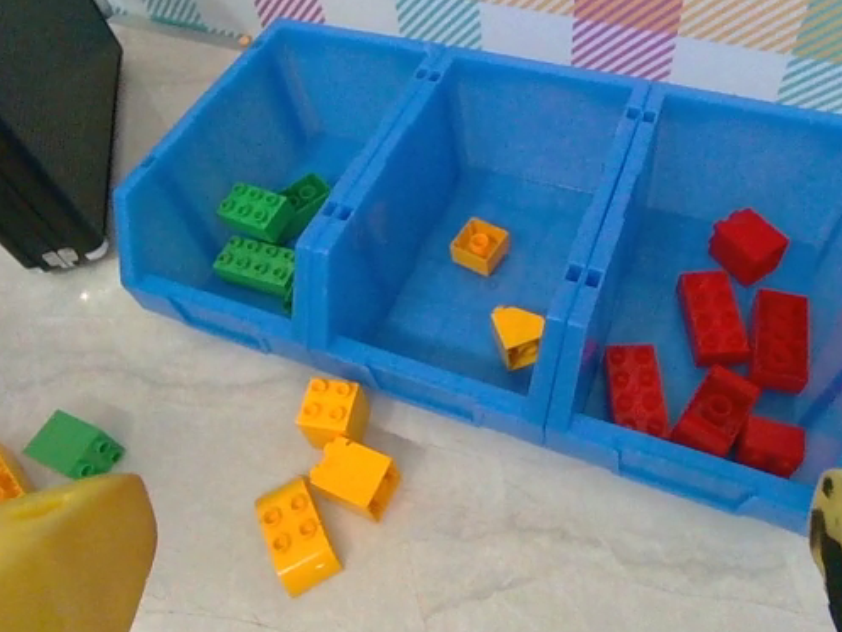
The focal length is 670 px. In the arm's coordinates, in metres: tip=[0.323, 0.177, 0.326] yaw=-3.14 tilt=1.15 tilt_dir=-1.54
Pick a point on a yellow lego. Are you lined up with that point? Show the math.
Yellow lego: at (354, 475)
Where the gripper would land if lowered straight down: below the image
Error right in the image ≈ -0.088 m
Error up in the image ≈ 0.116 m
Image right, in the arm's axes = (cos(yaw), sin(yaw)) = (cos(-3.14), sin(-3.14)) = (-1.000, -0.002)
Image up, in the arm's axes = (-sin(yaw), cos(yaw)) = (0.002, -1.000)
Move = error right × image right + error up × image up = -0.088 × (-1.000, -0.002) + 0.116 × (0.002, -1.000) = (0.088, -0.116) m
Target = tip + move = (0.323, 0.177) + (0.088, -0.116) = (0.411, 0.061) m
Length of the move = √(0.088² + (-0.116)²) = 0.146 m
Lined up (within 0.02 m)? 0.146 ≥ 0.02, so no
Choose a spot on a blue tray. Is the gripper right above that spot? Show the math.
Blue tray: at (607, 173)
Where the gripper would land if lowered straight down: below the image
Error right in the image ≈ 0.068 m
Error up in the image ≈ 0.263 m
Image right, in the arm's axes = (cos(yaw), sin(yaw)) = (cos(-3.14), sin(-3.14)) = (-1.000, -0.002)
Image up, in the arm's axes = (-sin(yaw), cos(yaw)) = (0.002, -1.000)
Move = error right × image right + error up × image up = 0.068 × (-1.000, -0.002) + 0.263 × (0.002, -1.000) = (-0.067, -0.263) m
Target = tip + move = (0.323, 0.177) + (-0.067, -0.263) = (0.256, -0.086) m
Length of the move = √((-0.067)² + (-0.263)²) = 0.271 m
Lined up (within 0.02 m)? 0.271 ≥ 0.02, so no
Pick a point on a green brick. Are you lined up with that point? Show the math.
Green brick: at (68, 444)
Where the gripper would land if lowered straight down: below the image
Error right in the image ≈ -0.272 m
Error up in the image ≈ 0.140 m
Image right, in the arm's axes = (cos(yaw), sin(yaw)) = (cos(-3.14), sin(-3.14)) = (-1.000, -0.002)
Image up, in the arm's axes = (-sin(yaw), cos(yaw)) = (0.002, -1.000)
Move = error right × image right + error up × image up = -0.272 × (-1.000, -0.002) + 0.140 × (0.002, -1.000) = (0.272, -0.139) m
Target = tip + move = (0.323, 0.177) + (0.272, -0.139) = (0.595, 0.038) m
Length of the move = √(0.272² + (-0.139)²) = 0.305 m
Lined up (within 0.02 m)? 0.305 ≥ 0.02, so no
